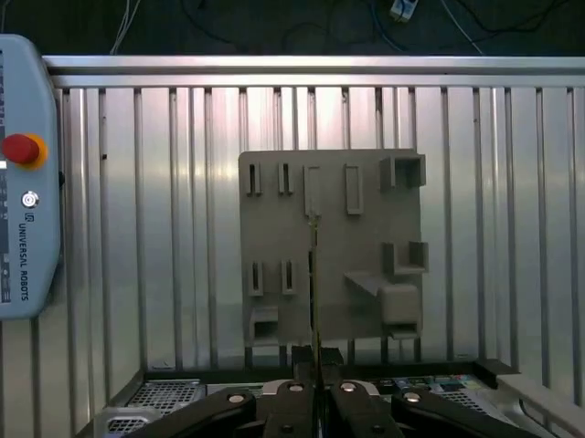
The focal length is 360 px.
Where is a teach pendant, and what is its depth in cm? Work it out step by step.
Pixel: (23, 183)
Endpoints: (36, 50), (36, 316)
Size in the image = 316 − 50 = 266 px
Real size ≈ 27.8 cm
Depth = focal length × real size ÷ size in the image = 360 × 27.8 ÷ 266 = 37.6 cm
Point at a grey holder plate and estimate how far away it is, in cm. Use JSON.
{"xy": [366, 246], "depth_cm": 41.4}
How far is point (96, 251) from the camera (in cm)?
40.6
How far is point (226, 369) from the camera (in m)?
0.405
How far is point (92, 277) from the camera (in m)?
0.405
